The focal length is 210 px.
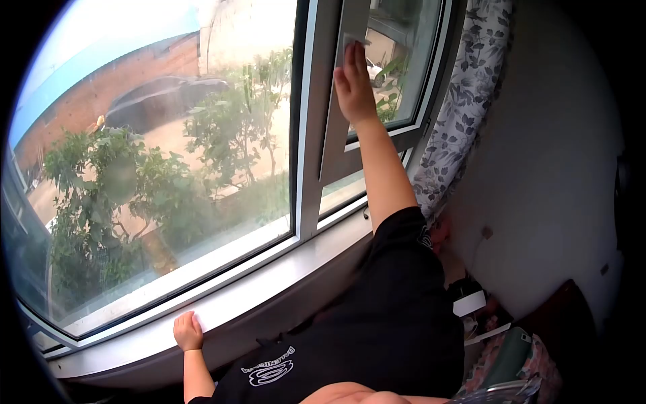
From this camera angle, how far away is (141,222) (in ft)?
4.58

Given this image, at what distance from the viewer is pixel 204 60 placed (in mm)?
4679

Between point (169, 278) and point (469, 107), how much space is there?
1.04m

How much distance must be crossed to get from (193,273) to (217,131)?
129.7 cm

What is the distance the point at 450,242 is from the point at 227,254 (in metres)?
1.45

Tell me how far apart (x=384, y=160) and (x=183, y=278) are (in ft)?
2.19

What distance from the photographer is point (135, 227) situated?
54.80 inches

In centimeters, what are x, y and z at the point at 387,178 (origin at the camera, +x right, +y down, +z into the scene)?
(12.3, -4.1, 33.9)

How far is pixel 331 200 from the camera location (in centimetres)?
87.4

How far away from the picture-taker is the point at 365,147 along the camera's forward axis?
355 mm

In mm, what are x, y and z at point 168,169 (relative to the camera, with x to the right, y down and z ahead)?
(-1112, -250, 1251)

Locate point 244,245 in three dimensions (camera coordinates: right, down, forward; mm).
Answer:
(-247, 149, 671)

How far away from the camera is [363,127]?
1.118 ft

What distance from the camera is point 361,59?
321 millimetres

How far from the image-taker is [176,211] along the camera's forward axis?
1143mm

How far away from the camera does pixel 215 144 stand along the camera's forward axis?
4.799 feet

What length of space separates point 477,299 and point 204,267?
1103mm
